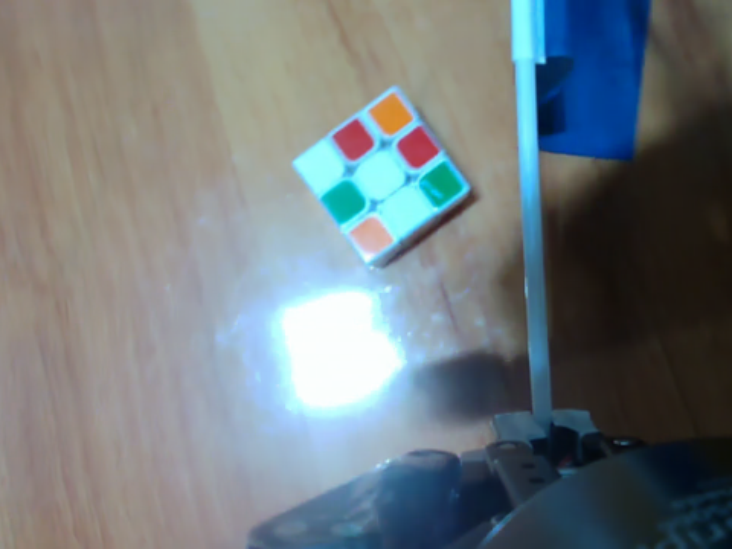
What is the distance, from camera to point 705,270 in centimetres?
33.4

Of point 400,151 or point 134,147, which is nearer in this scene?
point 400,151

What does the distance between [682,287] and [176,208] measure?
25.7 centimetres

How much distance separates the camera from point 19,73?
1.199 feet

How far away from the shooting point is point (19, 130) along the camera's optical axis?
36.4 cm

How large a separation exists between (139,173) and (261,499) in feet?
0.57

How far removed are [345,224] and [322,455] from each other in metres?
0.12

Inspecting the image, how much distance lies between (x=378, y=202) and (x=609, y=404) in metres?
0.16

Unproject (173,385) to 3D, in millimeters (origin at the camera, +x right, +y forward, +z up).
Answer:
(-96, 354, -55)

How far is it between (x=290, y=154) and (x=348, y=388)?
12.1cm

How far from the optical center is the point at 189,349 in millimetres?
354

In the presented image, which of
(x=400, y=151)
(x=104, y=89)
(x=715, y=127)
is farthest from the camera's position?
(x=104, y=89)

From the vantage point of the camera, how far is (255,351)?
1.151ft

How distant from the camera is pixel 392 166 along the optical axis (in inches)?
11.45

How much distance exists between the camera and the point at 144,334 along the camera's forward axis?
0.35m

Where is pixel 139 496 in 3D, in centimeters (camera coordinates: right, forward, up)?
(-11.1, 35.3, -11.0)

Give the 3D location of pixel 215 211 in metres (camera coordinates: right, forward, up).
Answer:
(-0.075, 0.355, 0.032)

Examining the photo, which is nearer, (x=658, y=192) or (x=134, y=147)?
(x=658, y=192)

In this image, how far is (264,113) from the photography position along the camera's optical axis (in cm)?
35.4

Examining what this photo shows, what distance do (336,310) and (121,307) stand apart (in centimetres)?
10.7

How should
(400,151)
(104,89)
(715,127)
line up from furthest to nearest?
1. (104,89)
2. (715,127)
3. (400,151)

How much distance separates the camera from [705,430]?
1.089 feet
